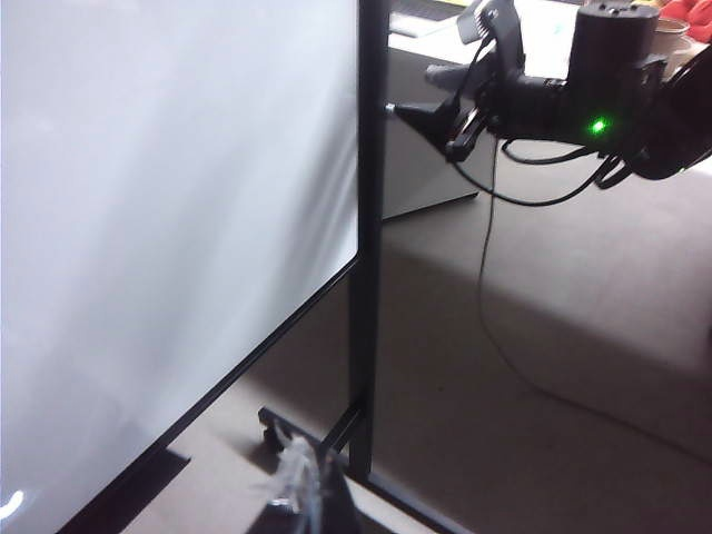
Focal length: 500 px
Between the spot at pixel (223,497) and the spot at pixel (680,308), how far is it (inches)? Leave out the unit. 54.3
At what distance from the camera does the spot at pixel (79,269) appear (inches)? Leave out the unit. 12.1
Which is the far one, the spot at pixel (680,308) or the spot at pixel (100,403)? spot at pixel (680,308)
how far away is the spot at pixel (443,492) from the camera in this shot
Use inches. Leave out the unit. 42.9
Okay, the spot at pixel (442,461) versus the spot at pixel (549,295): which one's closer to the camera? spot at pixel (442,461)
